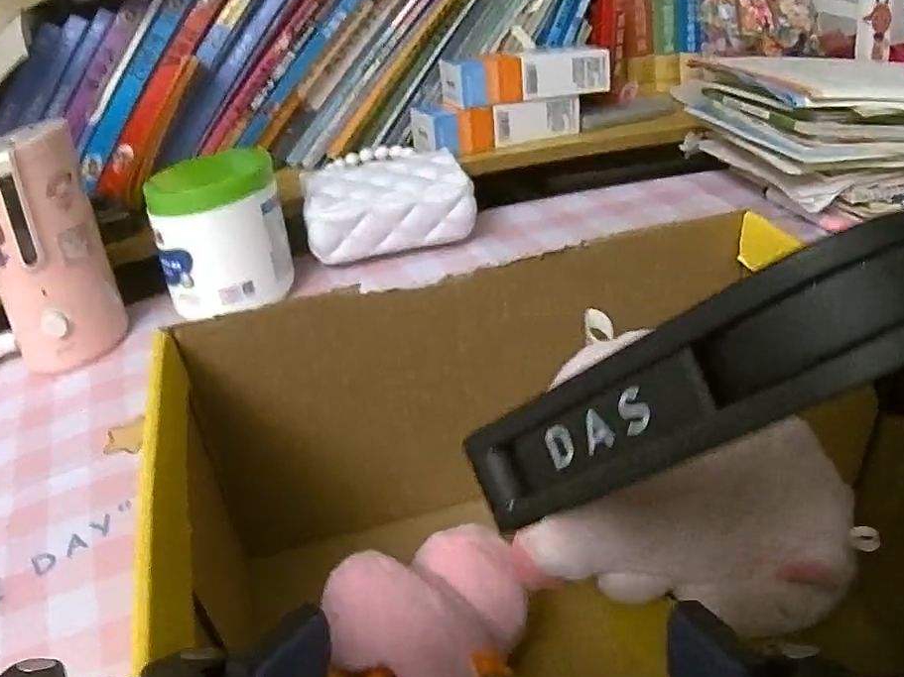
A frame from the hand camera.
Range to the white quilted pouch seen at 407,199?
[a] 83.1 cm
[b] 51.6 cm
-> [b]
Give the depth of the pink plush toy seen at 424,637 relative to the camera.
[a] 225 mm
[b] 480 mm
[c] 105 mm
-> [a]
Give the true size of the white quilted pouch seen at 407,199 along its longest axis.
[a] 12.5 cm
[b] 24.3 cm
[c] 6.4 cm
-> [a]
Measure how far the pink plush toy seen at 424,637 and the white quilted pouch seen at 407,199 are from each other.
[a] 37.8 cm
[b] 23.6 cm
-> [a]
